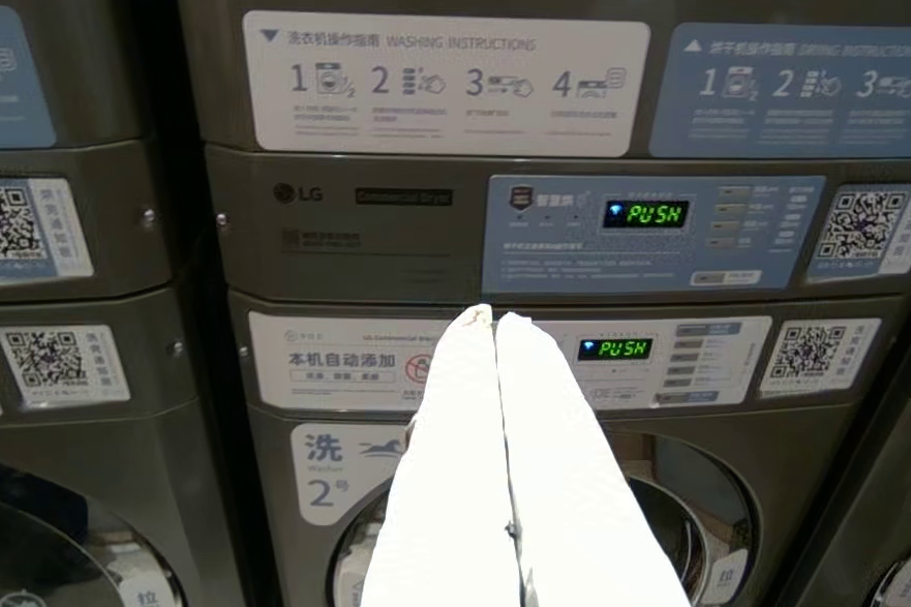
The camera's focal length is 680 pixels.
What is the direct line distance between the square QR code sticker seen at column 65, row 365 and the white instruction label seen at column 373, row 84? 15.1 inches
